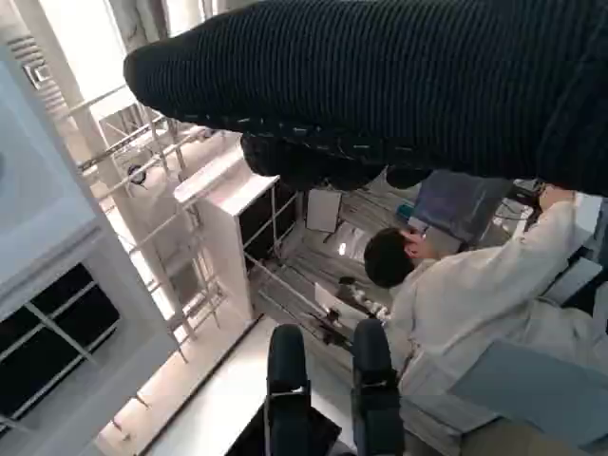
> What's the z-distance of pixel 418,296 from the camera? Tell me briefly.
Close to 104.1 centimeters.
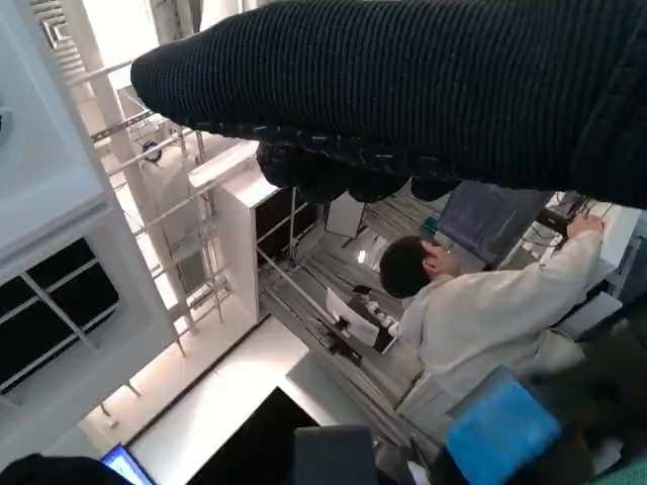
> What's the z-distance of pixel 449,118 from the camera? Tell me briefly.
Close to 6.2 centimeters.
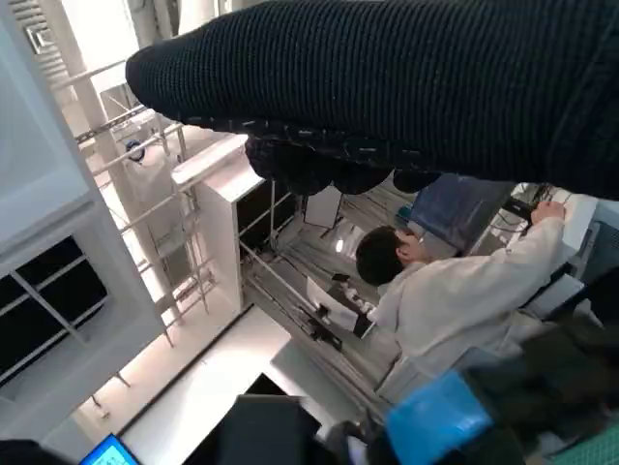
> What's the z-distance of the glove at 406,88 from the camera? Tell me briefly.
Close to 6.0 centimeters.
